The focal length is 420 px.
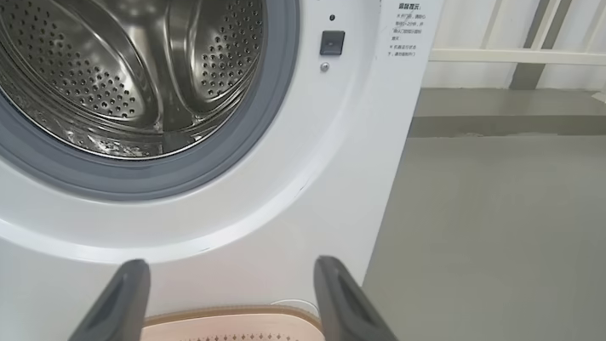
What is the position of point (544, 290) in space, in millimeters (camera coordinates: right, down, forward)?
(483, 245, 887)

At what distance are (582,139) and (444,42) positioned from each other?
609 mm

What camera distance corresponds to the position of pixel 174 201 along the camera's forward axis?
47.3cm

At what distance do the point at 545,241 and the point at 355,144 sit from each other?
2.552 feet

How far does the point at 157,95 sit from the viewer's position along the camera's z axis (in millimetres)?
779

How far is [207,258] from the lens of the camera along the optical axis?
501mm

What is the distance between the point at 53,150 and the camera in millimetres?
425

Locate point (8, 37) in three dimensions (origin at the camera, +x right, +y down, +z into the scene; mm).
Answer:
(-496, -231, 665)

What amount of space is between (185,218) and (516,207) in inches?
38.13

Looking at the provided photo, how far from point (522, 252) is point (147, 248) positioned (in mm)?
851

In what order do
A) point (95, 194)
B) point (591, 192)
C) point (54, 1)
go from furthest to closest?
point (591, 192), point (54, 1), point (95, 194)

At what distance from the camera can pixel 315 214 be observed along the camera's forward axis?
20.18 inches

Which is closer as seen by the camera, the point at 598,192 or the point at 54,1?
the point at 54,1

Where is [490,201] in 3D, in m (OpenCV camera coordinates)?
(0.487, 0.088, 1.177)

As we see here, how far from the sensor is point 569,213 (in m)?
1.17

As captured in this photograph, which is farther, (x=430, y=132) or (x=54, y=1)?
(x=430, y=132)

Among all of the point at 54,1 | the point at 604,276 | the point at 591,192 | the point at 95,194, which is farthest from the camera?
the point at 591,192

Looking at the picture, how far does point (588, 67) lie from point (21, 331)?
81.64 inches

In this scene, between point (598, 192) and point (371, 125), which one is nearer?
point (371, 125)

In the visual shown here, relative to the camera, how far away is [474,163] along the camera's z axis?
137.3 centimetres

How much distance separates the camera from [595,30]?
1677 millimetres

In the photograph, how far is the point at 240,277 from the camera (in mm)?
531

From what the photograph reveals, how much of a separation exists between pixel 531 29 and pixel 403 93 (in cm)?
146.3
